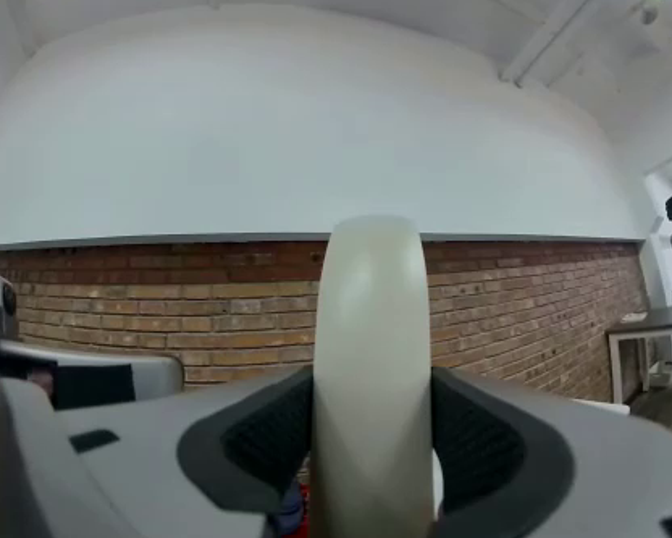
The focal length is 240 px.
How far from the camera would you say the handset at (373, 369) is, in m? about 0.098 m
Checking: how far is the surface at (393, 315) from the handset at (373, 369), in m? about 0.025 m
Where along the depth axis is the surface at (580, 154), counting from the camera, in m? about 1.322 m
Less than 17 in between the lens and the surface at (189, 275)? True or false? false
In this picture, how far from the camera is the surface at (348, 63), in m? about 1.085 m
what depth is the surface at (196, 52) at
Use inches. about 37.6 in
